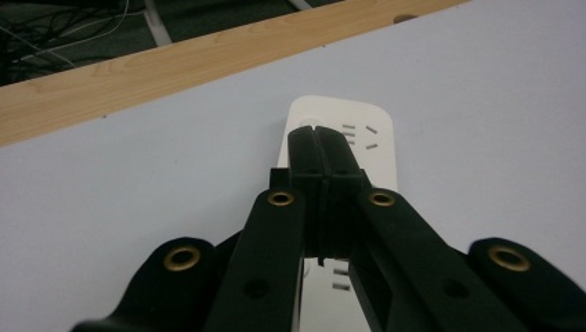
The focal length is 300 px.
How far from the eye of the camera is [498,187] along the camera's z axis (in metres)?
0.206

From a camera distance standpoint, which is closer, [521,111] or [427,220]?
[427,220]

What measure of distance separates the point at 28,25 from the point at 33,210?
1.762m

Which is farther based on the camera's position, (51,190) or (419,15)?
(419,15)

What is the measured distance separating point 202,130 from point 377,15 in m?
0.282

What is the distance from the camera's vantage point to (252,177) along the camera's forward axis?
19.7 cm

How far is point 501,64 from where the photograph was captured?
0.296 metres

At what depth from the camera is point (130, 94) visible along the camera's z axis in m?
0.263

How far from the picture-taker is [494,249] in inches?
2.47

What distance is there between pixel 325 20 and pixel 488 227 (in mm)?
289

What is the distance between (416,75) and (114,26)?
5.331 ft

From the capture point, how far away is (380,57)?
0.290 m

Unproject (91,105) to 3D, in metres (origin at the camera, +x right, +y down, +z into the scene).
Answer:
(-0.170, -0.051, 0.252)

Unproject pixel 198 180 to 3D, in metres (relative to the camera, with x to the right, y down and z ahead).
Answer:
(-0.060, 0.010, 0.193)

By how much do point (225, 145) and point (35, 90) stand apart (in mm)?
193

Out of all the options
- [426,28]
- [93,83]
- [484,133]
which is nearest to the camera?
[484,133]

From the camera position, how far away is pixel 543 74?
0.291 m

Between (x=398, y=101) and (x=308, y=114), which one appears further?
(x=398, y=101)

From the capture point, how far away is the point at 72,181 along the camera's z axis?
7.39 inches

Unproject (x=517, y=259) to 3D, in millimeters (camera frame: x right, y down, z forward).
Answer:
(47, 19, 61)

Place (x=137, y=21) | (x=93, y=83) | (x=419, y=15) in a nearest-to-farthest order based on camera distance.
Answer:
1. (x=93, y=83)
2. (x=419, y=15)
3. (x=137, y=21)

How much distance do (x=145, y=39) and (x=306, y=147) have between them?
5.174 feet

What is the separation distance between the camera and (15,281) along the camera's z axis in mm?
152
